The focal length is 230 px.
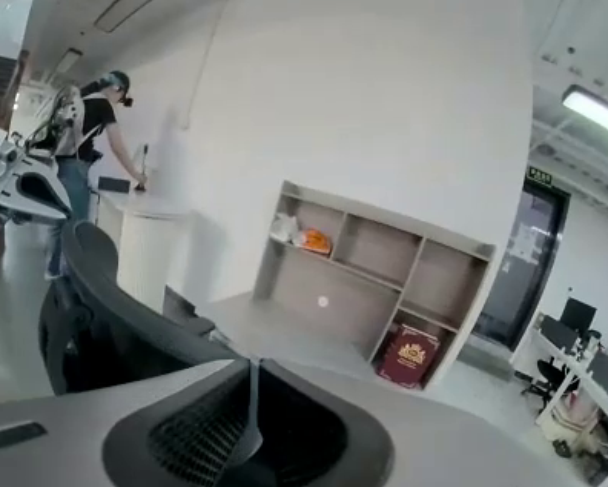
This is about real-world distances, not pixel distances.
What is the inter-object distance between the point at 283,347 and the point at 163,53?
8.720 feet

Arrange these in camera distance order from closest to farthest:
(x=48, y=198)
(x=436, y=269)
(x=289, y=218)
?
(x=48, y=198), (x=436, y=269), (x=289, y=218)

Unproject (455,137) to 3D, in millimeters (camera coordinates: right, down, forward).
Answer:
(638, -432, 870)

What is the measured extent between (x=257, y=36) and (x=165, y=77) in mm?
1010

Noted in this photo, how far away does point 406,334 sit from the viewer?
0.813 meters

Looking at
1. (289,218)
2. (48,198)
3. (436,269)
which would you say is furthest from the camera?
(289,218)

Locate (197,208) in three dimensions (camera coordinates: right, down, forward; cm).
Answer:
(-71.1, -24.5, 144.7)

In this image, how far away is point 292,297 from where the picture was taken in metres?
1.180

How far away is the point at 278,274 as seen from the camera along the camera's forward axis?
1.208 meters

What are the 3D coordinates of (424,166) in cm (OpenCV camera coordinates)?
(50.9, -31.6, 92.7)

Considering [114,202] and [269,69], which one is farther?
[269,69]

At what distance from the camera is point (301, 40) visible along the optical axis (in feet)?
3.590

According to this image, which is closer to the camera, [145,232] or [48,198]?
[48,198]

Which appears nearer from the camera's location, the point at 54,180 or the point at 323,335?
the point at 54,180

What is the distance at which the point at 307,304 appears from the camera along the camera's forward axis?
1.150m

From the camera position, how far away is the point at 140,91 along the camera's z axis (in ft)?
5.739

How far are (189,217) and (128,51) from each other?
2666mm

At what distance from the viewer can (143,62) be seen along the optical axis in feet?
5.712

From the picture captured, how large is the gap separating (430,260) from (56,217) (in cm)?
112.9

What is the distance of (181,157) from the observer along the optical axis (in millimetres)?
1495

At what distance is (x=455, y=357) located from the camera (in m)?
0.922

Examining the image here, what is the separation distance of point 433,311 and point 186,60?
2368 mm

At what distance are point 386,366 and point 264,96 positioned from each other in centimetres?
147.0
